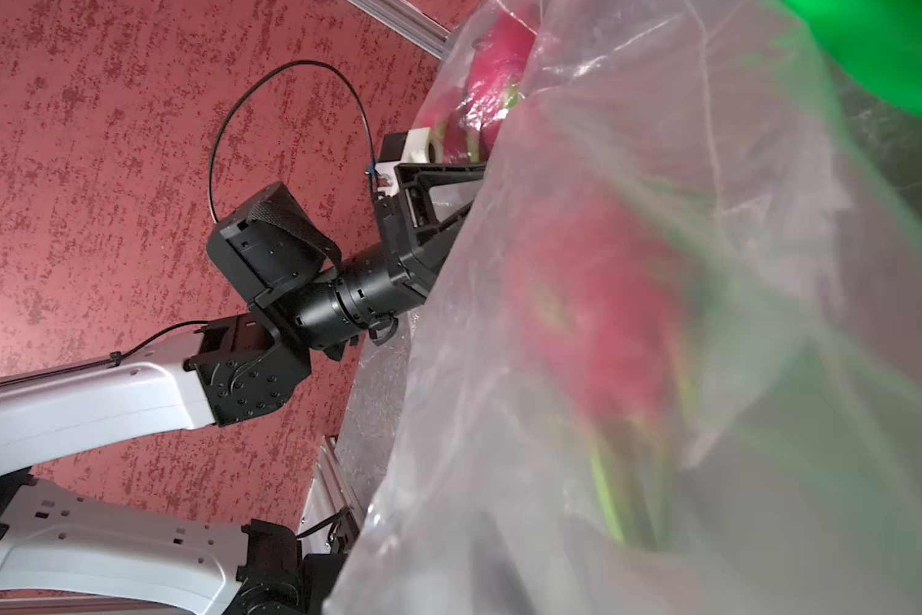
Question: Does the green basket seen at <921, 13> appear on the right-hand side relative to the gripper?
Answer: yes

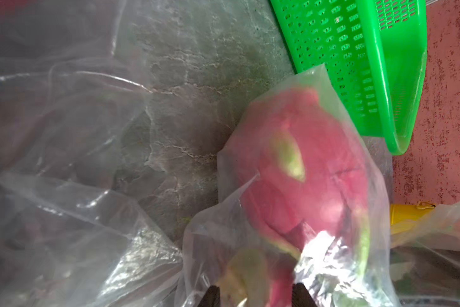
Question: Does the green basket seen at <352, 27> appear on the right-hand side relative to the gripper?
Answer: yes

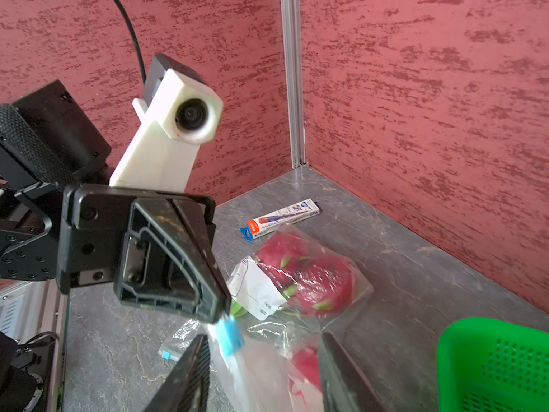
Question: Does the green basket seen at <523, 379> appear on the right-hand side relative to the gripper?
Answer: yes

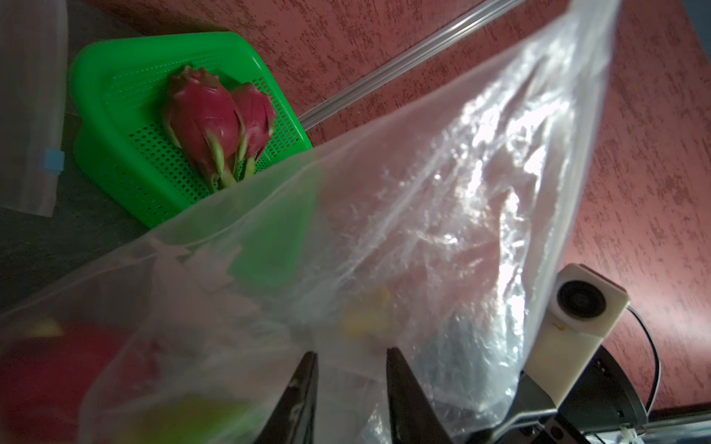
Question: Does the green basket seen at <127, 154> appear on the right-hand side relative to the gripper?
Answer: no

